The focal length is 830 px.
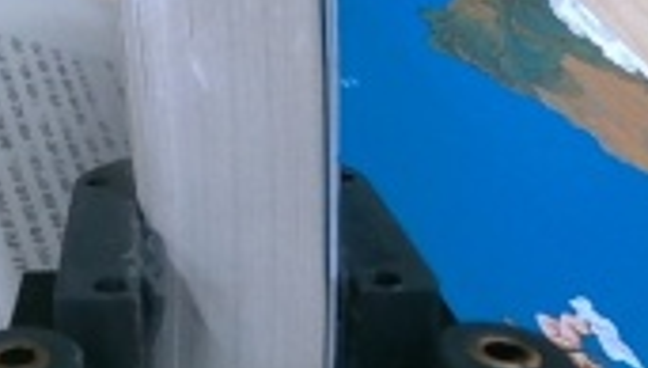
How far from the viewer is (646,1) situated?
34.1 centimetres

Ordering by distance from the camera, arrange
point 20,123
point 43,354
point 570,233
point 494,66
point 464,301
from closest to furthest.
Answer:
point 43,354, point 20,123, point 464,301, point 570,233, point 494,66

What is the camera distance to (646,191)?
0.285 metres

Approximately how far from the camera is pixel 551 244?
10.32 inches

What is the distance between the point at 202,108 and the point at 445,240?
174 mm

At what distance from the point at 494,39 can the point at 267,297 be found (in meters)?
0.237

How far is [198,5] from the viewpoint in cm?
8.3

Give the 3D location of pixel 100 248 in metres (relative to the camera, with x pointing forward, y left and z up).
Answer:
(0.083, 0.023, -0.007)

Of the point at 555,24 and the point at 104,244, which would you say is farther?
the point at 555,24

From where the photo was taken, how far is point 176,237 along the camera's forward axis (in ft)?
0.287

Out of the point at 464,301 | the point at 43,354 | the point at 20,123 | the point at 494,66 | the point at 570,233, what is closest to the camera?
the point at 43,354

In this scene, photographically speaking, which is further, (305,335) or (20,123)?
(20,123)

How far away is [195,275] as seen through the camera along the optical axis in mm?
86

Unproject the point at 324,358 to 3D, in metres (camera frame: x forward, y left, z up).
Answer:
(0.084, 0.000, -0.017)

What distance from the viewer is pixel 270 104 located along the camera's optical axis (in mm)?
84

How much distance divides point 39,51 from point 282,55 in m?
0.067

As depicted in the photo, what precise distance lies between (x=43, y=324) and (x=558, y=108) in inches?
9.54

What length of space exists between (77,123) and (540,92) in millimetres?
197

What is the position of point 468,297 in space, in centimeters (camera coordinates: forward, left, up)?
(24.3, -3.8, -3.2)

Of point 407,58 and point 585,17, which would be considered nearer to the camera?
point 407,58

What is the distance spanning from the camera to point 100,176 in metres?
0.107

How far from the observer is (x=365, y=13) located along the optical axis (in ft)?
0.966
